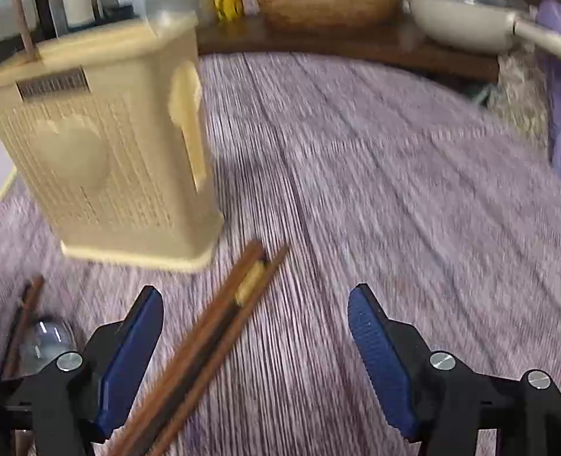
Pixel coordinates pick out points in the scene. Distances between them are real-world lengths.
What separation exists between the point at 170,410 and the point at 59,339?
0.08 metres

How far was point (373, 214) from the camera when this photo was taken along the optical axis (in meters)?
0.27

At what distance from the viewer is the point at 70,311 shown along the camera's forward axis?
21.2cm

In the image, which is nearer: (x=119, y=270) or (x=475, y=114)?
(x=119, y=270)

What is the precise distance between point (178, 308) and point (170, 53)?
15.0 cm

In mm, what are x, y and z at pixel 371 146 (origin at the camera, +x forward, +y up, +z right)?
(337, 79, 91)

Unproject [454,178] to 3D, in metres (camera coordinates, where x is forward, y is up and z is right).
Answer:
(0.295, 0.042, 0.159)

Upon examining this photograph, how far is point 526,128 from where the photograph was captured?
0.58 metres

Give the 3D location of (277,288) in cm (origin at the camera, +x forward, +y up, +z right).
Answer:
(22.5, -3.8, -0.2)

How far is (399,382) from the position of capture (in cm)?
7.6

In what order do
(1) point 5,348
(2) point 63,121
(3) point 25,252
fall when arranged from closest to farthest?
(2) point 63,121 < (1) point 5,348 < (3) point 25,252

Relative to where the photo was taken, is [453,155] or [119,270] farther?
[453,155]

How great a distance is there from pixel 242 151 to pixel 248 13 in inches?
32.64

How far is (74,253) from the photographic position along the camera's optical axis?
0.816 ft

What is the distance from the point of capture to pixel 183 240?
0.22 metres

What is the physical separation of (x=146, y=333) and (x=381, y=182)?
24.7 cm

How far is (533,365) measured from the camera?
16.2 cm

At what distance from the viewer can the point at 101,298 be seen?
221mm

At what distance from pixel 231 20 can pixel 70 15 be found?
1.589 ft

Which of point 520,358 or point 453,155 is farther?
point 453,155

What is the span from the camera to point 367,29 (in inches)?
27.52

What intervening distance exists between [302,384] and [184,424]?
0.215 feet

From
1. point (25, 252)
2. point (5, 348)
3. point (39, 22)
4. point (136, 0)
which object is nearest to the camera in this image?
point (5, 348)
